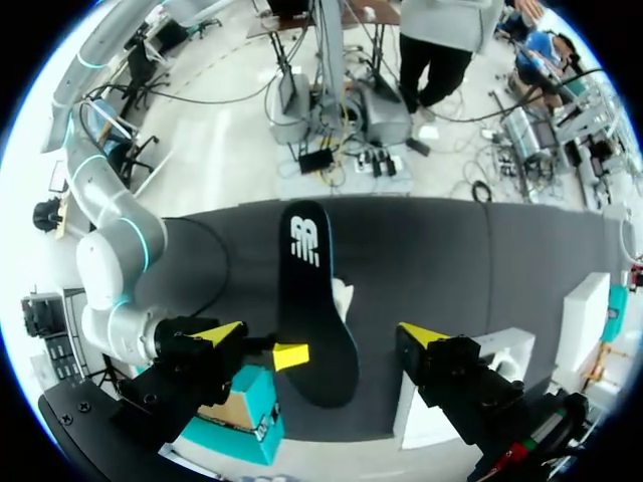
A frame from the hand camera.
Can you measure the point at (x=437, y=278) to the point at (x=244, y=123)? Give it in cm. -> Close to 162.4 cm.
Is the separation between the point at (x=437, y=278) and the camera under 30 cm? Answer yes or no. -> no
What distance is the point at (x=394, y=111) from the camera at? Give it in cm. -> 91.6 cm, roughly.
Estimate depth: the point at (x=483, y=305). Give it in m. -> Looks like 0.426 m.
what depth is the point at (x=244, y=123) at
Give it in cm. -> It's roughly 135.7 cm from the lens.
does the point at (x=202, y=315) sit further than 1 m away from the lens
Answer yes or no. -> no
